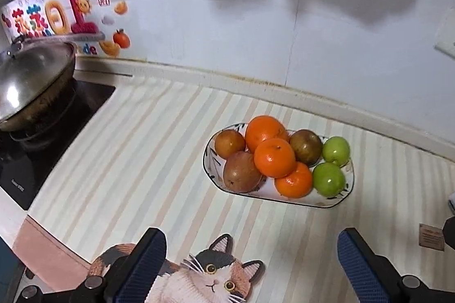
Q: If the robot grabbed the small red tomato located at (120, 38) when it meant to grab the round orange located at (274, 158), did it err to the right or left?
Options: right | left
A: left
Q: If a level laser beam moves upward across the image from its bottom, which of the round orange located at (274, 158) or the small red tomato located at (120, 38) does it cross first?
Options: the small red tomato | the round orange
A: the round orange
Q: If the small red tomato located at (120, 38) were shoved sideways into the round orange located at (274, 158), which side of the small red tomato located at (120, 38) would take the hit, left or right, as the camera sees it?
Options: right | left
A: right
